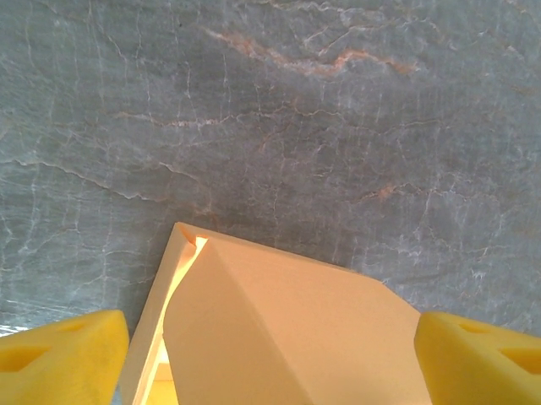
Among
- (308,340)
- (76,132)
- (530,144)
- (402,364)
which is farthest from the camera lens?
(530,144)

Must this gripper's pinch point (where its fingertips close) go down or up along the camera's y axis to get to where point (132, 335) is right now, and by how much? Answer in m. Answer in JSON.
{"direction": "down", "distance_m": 0.045}

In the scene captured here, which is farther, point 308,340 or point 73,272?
point 73,272

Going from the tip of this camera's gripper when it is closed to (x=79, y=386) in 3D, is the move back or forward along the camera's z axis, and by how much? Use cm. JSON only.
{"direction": "back", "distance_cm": 2.2}

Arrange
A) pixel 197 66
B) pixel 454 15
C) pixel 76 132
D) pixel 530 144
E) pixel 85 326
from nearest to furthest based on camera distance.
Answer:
pixel 85 326, pixel 76 132, pixel 197 66, pixel 454 15, pixel 530 144

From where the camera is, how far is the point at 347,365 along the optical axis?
107mm

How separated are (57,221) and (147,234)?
4.5 centimetres

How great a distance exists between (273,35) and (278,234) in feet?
0.43

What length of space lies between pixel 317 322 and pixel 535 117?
0.41 metres

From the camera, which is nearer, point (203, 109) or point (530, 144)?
point (203, 109)

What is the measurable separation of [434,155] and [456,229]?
0.311 feet

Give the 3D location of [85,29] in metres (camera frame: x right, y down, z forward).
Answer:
(-0.086, -0.083, 0.157)

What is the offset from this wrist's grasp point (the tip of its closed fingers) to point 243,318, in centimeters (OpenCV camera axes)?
(-0.9, 0.5, 2.0)

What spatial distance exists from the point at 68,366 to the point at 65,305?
0.13m

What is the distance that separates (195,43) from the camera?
0.18 m

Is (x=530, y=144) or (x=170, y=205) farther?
(x=530, y=144)

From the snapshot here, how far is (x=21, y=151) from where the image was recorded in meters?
0.15

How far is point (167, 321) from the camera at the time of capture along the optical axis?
0.15 m

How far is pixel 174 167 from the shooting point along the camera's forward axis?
19.1cm

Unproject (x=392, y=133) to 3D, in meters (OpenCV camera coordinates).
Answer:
(0.104, -0.057, 0.272)

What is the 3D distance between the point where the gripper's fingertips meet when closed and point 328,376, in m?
0.02

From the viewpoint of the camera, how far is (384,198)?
0.926 ft

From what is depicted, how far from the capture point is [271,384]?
0.302ft

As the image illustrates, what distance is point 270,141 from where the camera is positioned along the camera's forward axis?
0.22m

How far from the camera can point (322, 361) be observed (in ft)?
0.33

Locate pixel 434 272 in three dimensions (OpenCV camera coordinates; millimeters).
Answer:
(173, 72, 341)
